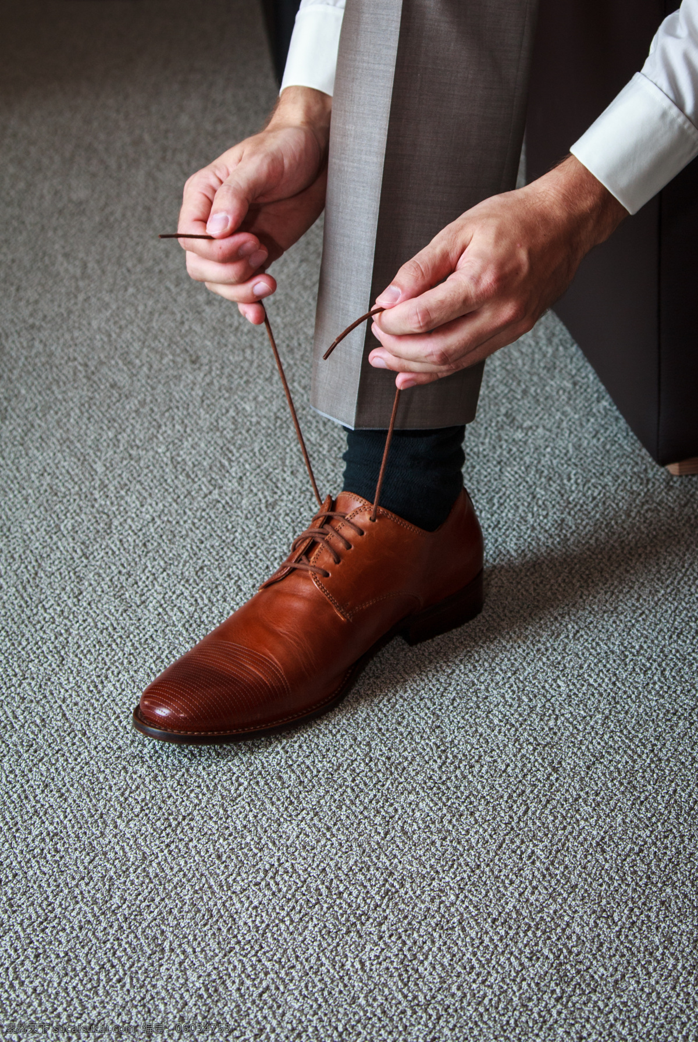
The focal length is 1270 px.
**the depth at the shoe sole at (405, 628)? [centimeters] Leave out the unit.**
90.7

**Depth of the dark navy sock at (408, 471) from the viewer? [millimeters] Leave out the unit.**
876

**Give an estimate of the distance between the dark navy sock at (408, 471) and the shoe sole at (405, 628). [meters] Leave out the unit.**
0.114

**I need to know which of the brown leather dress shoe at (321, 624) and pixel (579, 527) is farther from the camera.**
pixel (579, 527)

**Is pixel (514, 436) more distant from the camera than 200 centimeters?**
No.

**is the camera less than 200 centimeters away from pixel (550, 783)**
Yes.

